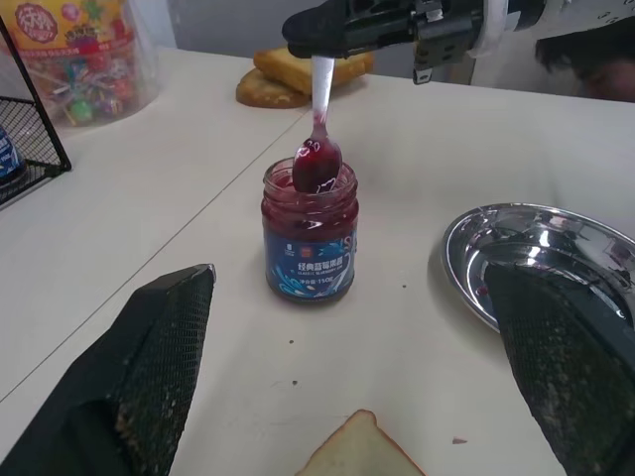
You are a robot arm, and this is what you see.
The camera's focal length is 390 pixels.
Q1. Judge whether the spoon at pixel column 317, row 149 lies more than 30 centimeters away from the camera. Return JSON.
A1. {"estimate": false}

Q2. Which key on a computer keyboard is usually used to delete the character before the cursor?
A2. The Backspace key

Q3. how much deeper in the frame is the spot at column 372, row 321 than the spot at column 162, row 293
Report lengths in cm. Return JSON.
A3. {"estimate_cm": 16.4}

Q4. What distance is there between the spoon at pixel column 317, row 149 and the jam at pixel column 309, row 247? Report lengths in cm. Return JSON.
A4. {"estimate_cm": 5.3}

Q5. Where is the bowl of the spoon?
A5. It is at the mouth of the open glass jar.

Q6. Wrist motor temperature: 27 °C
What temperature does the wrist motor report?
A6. 27 °C

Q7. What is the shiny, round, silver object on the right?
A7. It is a metal dish.

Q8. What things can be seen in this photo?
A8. There is a jar of jam, a spoon, a metal dish, some bread, a tub of candy, a black wire basket and parts of robot grippers on a white table.

